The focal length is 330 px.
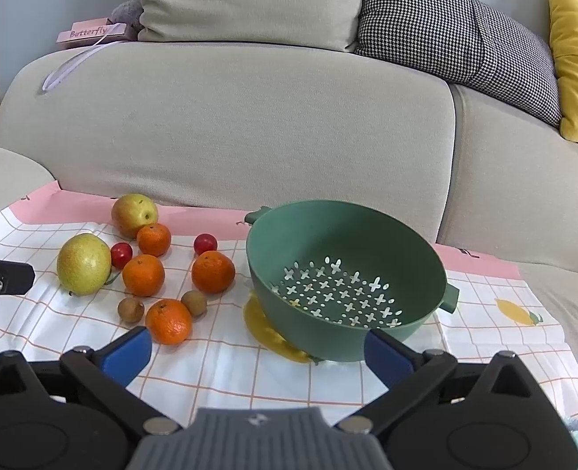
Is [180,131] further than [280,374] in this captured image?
Yes

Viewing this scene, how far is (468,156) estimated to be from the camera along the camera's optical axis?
1.766 feet

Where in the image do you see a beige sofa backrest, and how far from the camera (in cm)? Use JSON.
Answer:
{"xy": [229, 131], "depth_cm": 52.2}

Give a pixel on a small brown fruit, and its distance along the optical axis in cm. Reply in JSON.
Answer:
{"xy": [130, 309], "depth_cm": 29.7}

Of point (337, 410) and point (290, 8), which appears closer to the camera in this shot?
point (337, 410)

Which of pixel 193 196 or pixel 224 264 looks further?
pixel 193 196

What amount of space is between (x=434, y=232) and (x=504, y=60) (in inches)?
15.28

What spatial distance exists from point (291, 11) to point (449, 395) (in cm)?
61.8

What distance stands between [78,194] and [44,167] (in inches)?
5.06

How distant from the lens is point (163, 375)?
0.26 metres

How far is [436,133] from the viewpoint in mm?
533

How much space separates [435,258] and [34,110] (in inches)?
29.75

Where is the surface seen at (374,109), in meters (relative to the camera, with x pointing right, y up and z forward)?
(0.148, 0.210, 0.524)

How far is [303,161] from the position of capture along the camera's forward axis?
1.753 feet

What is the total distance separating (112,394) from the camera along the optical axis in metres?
0.06

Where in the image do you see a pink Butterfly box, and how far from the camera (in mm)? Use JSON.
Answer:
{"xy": [92, 34], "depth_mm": 536}

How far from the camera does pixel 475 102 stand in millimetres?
537

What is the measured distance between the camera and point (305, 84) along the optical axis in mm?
516

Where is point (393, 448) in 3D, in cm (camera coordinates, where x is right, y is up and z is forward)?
(2.0, -3.8, 4.9)

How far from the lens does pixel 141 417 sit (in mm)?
55

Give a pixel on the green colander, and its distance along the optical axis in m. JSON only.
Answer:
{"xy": [346, 281], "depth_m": 0.398}
